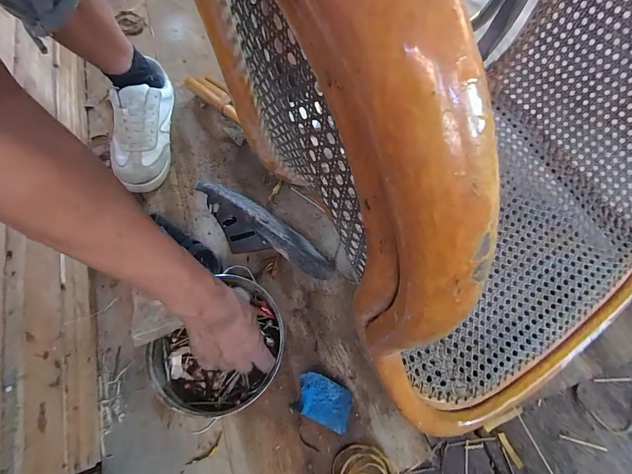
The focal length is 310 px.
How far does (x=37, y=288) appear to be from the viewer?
0.34 m

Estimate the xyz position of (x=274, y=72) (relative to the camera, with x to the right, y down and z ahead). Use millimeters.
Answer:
(-28, -111, 211)

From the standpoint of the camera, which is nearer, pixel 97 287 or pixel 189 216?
pixel 97 287

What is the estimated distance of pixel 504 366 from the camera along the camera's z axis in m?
0.41

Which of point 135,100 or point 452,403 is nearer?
point 452,403

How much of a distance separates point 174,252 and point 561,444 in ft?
1.82

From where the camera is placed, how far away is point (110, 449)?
387 mm

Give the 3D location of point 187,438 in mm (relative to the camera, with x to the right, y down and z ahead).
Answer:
(-164, 256, 396)

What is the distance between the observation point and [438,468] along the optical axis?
0.41m

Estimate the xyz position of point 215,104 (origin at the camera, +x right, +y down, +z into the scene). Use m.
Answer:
(-0.188, -0.247, 0.583)

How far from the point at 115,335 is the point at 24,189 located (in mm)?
332

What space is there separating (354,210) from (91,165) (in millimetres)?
198

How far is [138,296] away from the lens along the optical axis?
1.187ft

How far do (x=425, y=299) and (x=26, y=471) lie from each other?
0.36 meters

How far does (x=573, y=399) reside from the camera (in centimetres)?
44.9

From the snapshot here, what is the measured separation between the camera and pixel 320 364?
17.52 inches

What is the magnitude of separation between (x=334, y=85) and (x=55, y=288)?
0.43 meters

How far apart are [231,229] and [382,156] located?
406 mm

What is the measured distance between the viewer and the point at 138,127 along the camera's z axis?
537 millimetres

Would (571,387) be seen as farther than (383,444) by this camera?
Yes

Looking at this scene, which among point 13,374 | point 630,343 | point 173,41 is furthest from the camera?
point 173,41

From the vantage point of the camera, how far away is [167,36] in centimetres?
76.7

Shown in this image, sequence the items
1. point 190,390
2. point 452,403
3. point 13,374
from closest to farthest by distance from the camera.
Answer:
1. point 13,374
2. point 452,403
3. point 190,390
